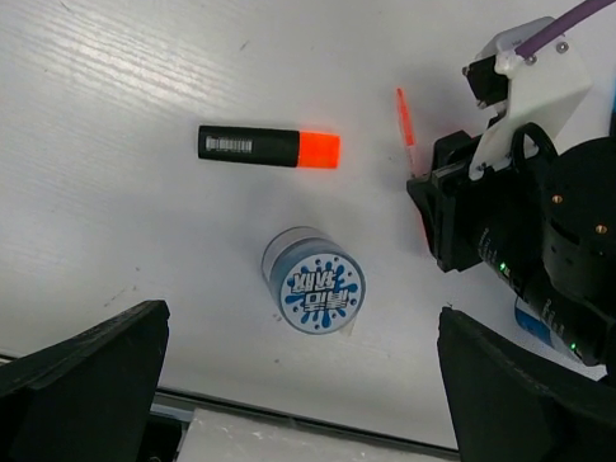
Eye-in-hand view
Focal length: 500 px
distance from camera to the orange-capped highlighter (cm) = 35.7
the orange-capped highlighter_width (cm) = 2.5
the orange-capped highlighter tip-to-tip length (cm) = 10.5
